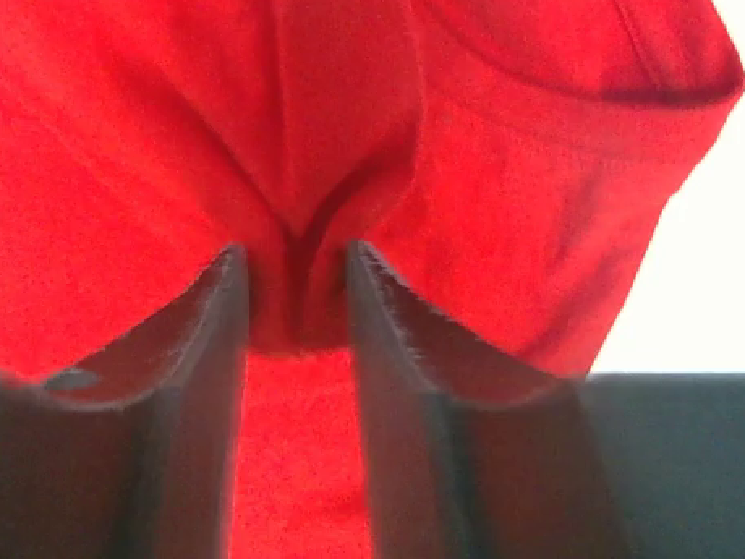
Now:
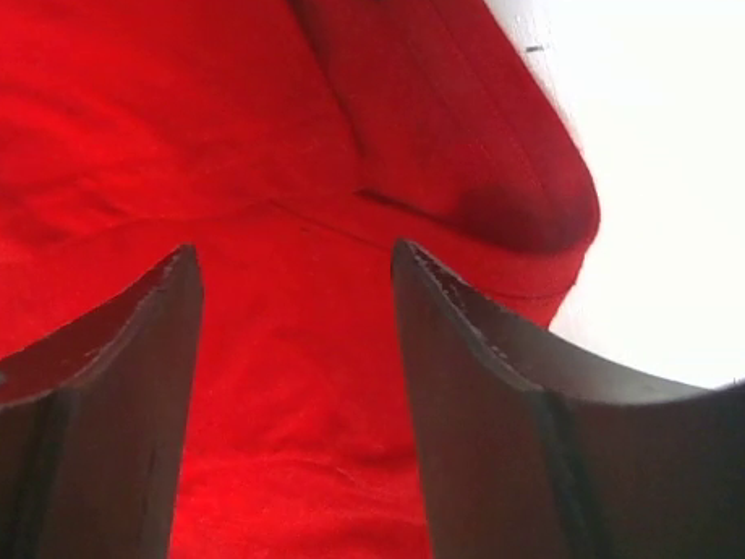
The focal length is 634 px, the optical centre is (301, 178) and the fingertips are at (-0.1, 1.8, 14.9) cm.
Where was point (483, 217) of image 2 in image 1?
[624, 91]
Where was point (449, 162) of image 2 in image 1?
[602, 36]
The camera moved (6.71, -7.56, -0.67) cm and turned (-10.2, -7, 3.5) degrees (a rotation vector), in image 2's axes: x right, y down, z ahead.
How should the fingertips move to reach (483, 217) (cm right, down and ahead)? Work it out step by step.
Match in image 1: (624, 91)
Lens distortion: small
Corrected for the turn = (624, 91) rotated by (10.2, 7, -3.5) degrees = (737, -65)
Shift in y = -65 - 217 = -282 px
Pixels from centre = -65 - 178 = -243 px
Depth = (focal length * move down - pixels from centre * move ahead) / shift = (634 * (-7.56) - (-243) * (-0.67)) / (-282) = (-4793.04 - 162.81) / (-282) = -4955.85 / (-282) = 17.6 cm
Right of the camera = (x - centre x) * depth / focal length = (483 - 301) * 17.6 / 634 = 5.1 cm
Down from the camera = (y - centre y) * depth / focal length = (217 - 178) * 17.6 / 634 = 1.1 cm
Offset = (right, down, depth) - fingertips = (5.1, 1.1, 17.6) - (-0.1, 1.8, 14.9) = (5.2, -0.7, 2.7) cm
Would closing now pinch that exact spot? no
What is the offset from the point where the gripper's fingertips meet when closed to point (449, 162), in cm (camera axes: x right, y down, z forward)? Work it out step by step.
Match in image 1: (602, 36)
Lens distortion: small
Corrected for the turn = (602, 36) rotated by (10.2, 7, -3.5) degrees = (713, -128)
Shift in y = -128 - 162 = -290 px
Pixels from centre = -128 - 178 = -306 px
Depth = (focal length * move down - pixels from centre * move ahead) / shift = (634 * (-7.56) - (-306) * (-0.67)) / (-290) = (-4793.04 - 205.02) / (-290) = -4998.06 / (-290) = 17.2 cm
Right of the camera = (x - centre x) * depth / focal length = (449 - 301) * 17.2 / 634 = 4.0 cm
Down from the camera = (y - centre y) * depth / focal length = (162 - 178) * 17.2 / 634 = -0.4 cm
Offset = (right, down, depth) - fingertips = (4.0, -0.4, 17.2) - (-0.1, 1.8, 14.9) = (4.1, -2.2, 2.3) cm
Would closing now pinch that exact spot? no
